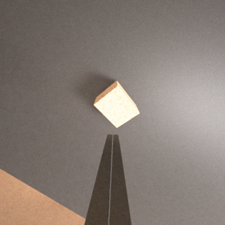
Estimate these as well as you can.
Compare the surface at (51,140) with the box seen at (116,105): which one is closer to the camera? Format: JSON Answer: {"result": "box seen at (116,105)"}
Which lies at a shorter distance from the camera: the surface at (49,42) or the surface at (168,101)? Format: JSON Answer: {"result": "surface at (49,42)"}
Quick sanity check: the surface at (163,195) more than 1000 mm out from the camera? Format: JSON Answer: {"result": false}
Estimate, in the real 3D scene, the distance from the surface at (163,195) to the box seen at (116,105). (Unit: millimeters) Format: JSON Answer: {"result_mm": 465}
